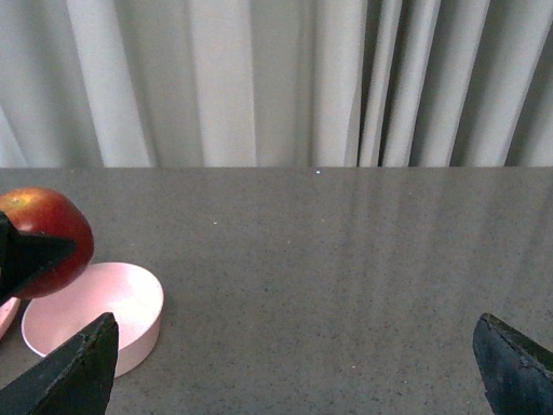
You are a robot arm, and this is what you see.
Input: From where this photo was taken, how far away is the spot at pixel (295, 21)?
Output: The spot at pixel (295, 21) sits about 62.4 cm away.
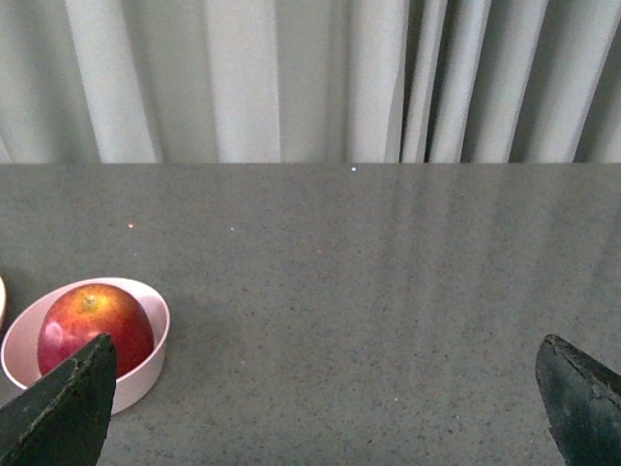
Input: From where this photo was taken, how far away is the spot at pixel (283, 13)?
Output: The spot at pixel (283, 13) sits about 61.4 cm away.
